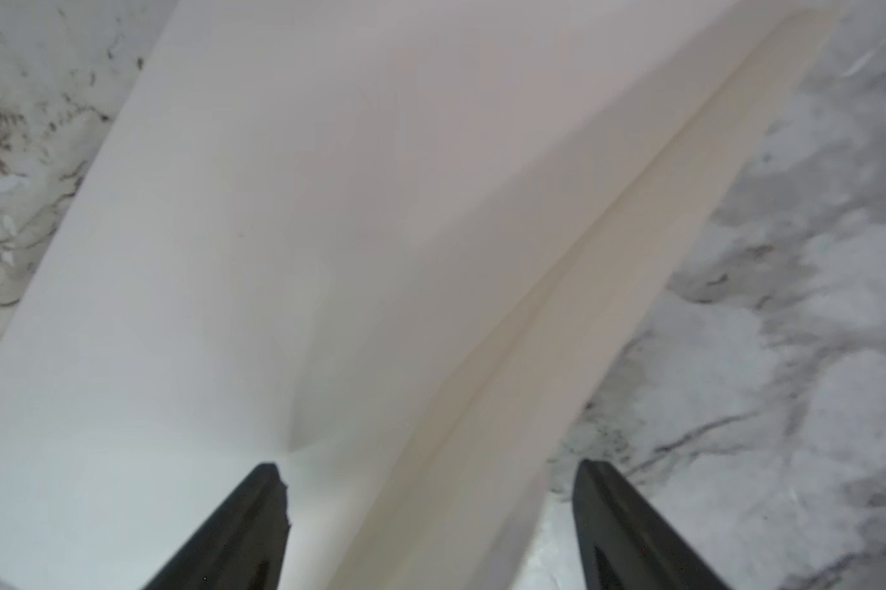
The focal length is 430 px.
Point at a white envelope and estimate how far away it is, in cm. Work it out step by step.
Position in the image: (368, 164)
Edge pixels: (123, 106), (602, 377)
Size in the image = sqrt((602 - 123)^2 + (377 - 106)^2) = 550 px
Real size ≈ 12.4 cm
Depth = focal length * real size / size in the image = 430 * 12.4 / 550 = 9.7 cm
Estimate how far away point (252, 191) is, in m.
0.099
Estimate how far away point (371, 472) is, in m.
0.110
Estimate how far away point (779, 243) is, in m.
0.099
